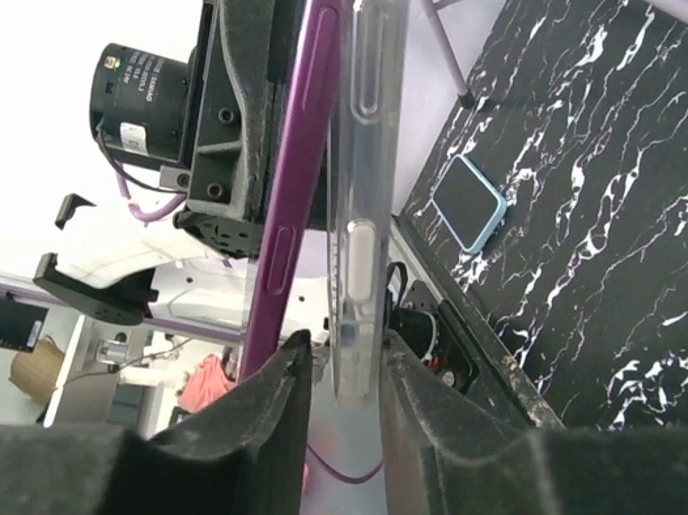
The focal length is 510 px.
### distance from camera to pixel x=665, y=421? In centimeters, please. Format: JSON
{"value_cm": 34.3}

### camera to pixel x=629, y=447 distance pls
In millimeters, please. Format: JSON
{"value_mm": 33}

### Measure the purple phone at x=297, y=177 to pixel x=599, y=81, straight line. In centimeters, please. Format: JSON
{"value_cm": 49.6}

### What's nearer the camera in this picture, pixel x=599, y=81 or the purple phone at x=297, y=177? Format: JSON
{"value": "purple phone at x=297, y=177"}

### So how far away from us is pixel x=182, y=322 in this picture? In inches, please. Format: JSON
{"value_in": 34.2}

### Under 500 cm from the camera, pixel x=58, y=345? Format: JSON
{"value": true}

